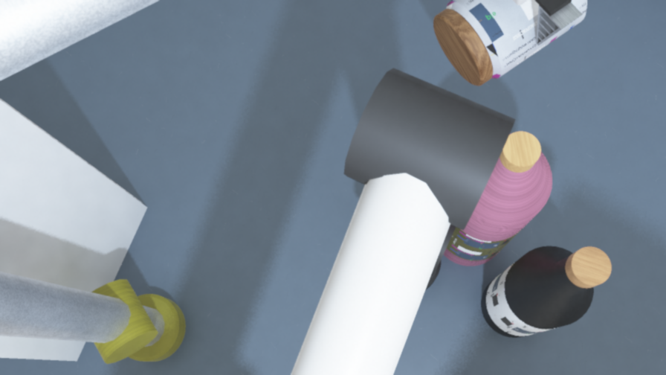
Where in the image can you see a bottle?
(544, 290)

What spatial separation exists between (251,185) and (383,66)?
24.4 cm

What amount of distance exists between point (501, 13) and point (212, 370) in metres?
0.53

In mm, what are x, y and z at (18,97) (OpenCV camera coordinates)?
(-445, -128, 908)

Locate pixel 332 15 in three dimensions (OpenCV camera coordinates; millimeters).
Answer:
(-1, -244, 912)

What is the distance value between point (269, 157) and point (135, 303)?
271mm

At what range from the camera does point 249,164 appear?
85.7cm

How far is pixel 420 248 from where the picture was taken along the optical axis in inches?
12.07

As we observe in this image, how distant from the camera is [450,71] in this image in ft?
2.87

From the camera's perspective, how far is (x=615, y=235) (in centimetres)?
79.9

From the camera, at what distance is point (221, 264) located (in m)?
0.82

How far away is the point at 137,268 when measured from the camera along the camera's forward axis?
2.714 ft

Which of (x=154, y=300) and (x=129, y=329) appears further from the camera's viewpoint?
(x=154, y=300)

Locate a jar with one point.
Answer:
(491,36)

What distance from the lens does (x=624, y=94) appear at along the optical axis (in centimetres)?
85.0

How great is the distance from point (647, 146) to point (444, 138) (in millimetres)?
637

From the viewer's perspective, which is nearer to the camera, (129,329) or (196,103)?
(129,329)

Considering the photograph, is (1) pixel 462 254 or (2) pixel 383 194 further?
(1) pixel 462 254

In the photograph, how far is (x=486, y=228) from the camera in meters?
0.60
